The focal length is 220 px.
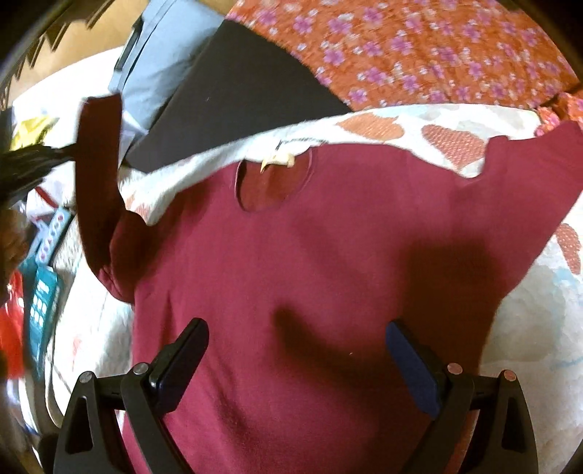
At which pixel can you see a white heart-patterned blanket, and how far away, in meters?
(418, 123), 0.229 meters

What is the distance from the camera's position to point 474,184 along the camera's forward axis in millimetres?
138

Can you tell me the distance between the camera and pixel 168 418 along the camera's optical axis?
0.459ft

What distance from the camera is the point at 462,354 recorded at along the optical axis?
10.3 centimetres

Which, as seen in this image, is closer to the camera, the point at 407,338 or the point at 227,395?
the point at 407,338

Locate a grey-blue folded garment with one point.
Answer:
[157,61]

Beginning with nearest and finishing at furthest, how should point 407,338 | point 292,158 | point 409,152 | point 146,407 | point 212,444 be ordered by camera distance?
point 146,407 → point 407,338 → point 212,444 → point 409,152 → point 292,158

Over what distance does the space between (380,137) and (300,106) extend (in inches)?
7.10

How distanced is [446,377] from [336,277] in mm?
111

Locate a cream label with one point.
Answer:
(276, 160)

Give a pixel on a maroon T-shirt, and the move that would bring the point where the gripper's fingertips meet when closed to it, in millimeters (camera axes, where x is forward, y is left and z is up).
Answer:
[310,255], offset (52, -13, 39)

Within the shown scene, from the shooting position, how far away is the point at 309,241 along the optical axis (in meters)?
0.19

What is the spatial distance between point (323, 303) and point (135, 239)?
10.38 inches

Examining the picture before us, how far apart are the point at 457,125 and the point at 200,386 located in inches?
16.30

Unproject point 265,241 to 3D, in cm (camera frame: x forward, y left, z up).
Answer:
(20.6, 2.5, 1.5)

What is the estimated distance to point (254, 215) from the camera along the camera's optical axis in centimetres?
23.0

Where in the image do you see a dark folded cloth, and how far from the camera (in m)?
(237, 91), 0.320 m

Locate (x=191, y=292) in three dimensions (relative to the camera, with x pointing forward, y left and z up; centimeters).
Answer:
(20.9, 10.1, -3.4)

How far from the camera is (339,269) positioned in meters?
0.17

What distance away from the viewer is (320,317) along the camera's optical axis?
0.15 meters

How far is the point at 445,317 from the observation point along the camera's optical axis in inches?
4.73

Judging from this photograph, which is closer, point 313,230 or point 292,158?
point 313,230

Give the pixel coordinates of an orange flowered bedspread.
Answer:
(418, 54)
